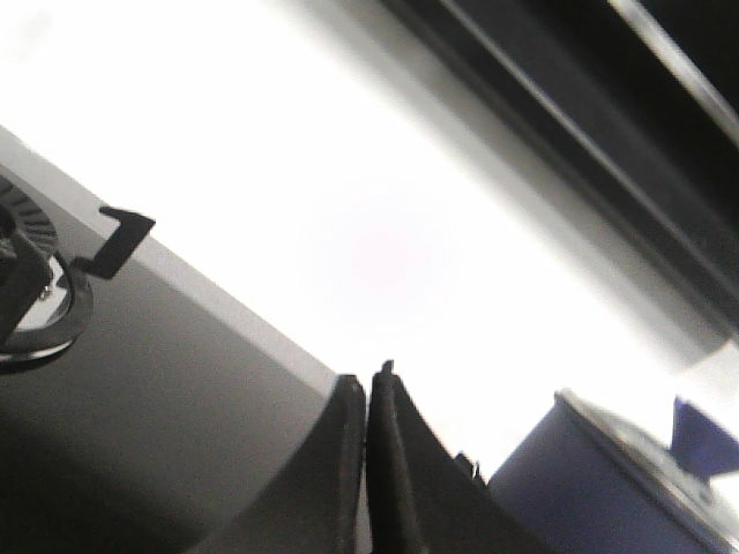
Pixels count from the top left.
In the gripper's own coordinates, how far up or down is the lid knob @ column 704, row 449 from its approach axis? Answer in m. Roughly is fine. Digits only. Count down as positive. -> +0.16
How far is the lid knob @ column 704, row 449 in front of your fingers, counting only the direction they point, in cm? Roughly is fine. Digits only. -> 19
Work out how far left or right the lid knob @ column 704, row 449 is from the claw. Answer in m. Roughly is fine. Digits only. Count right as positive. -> +0.21
